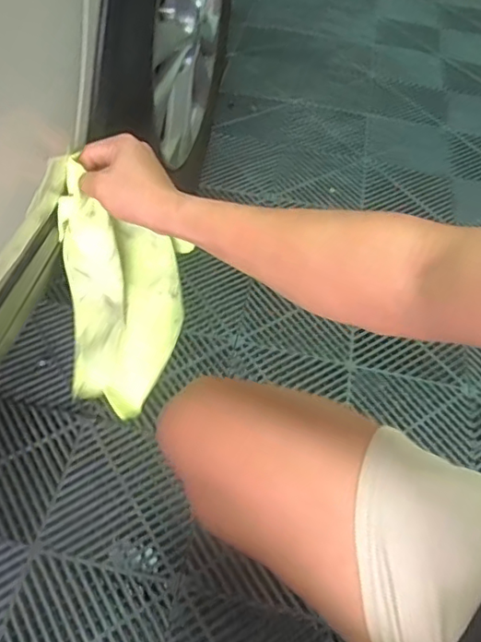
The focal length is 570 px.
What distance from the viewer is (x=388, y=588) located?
1.569ft

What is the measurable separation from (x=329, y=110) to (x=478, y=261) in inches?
46.92

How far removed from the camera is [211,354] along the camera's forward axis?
3.191 ft

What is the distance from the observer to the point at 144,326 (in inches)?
32.36

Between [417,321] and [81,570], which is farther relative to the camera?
[81,570]

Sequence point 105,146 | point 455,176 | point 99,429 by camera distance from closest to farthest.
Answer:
point 105,146 < point 99,429 < point 455,176

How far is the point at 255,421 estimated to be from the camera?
0.557 m

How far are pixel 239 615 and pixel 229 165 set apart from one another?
0.903 metres

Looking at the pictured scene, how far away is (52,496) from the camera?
0.801 meters

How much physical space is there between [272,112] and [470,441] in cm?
93.0

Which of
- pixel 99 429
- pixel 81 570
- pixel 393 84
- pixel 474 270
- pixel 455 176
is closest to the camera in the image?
pixel 474 270

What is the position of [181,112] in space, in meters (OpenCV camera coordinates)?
(-0.107, -0.375, 1.020)

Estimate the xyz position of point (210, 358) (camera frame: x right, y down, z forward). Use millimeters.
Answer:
(-52, 62, 967)

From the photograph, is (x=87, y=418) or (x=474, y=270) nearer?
(x=474, y=270)

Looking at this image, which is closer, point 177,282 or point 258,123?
point 177,282

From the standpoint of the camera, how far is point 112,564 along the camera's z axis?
2.469ft

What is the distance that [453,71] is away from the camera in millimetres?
1614

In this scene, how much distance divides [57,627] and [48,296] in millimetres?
526

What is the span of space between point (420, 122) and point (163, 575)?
1.209m

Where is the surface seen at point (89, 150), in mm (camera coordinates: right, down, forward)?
(-153, -172, 568)

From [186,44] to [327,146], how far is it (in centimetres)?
51.0

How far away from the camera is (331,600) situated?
51.2 cm

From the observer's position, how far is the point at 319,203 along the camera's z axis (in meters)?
1.251
